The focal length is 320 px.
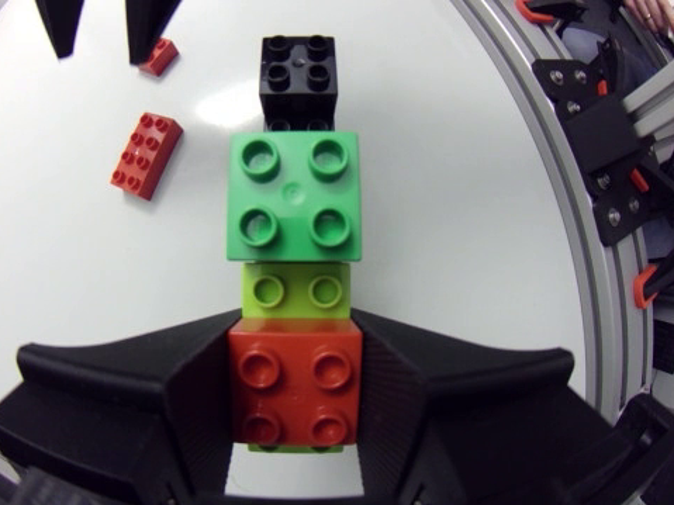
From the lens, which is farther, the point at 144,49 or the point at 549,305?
the point at 549,305

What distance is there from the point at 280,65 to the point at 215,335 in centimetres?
10.8

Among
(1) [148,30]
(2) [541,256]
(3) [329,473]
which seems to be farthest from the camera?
(2) [541,256]

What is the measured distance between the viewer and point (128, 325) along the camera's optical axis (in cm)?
20.1

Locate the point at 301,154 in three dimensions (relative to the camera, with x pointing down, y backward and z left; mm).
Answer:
(-24, -77, 8)

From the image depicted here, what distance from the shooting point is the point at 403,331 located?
0.247ft

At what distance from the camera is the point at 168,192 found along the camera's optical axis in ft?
0.69

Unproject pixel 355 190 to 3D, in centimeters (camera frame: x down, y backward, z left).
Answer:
(-1.5, -7.7, -0.5)

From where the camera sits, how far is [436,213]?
0.719ft

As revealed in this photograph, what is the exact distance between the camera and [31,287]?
19.6cm

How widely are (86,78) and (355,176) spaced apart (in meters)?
0.33

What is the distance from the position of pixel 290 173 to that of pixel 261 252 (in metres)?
0.02

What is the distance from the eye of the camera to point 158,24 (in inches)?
3.91

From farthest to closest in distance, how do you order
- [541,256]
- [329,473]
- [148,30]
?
1. [541,256]
2. [329,473]
3. [148,30]

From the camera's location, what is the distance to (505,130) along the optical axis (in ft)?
0.75

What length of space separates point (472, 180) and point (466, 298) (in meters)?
0.09

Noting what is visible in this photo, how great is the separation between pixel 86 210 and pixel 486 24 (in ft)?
1.30

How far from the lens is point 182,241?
0.684ft

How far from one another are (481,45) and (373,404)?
0.31 metres

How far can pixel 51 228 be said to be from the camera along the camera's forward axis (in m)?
0.20

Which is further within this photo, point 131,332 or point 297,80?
point 131,332

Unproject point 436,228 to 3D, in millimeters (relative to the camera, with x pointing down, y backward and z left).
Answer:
(-16, -218, -71)
